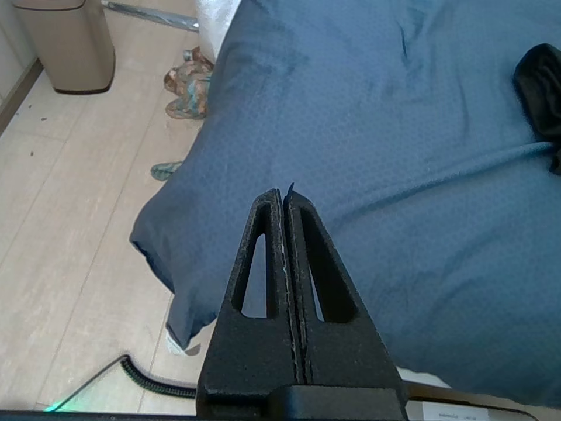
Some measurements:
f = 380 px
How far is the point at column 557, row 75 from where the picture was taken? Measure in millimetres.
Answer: around 421 millimetres
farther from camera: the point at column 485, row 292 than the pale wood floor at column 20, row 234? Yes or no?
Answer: no
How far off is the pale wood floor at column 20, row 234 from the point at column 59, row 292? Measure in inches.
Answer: around 8.0 inches
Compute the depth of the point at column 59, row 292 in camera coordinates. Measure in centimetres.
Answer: around 89.7 centimetres
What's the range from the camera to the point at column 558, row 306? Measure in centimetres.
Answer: around 37.6 centimetres
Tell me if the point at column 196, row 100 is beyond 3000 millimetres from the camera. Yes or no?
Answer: no
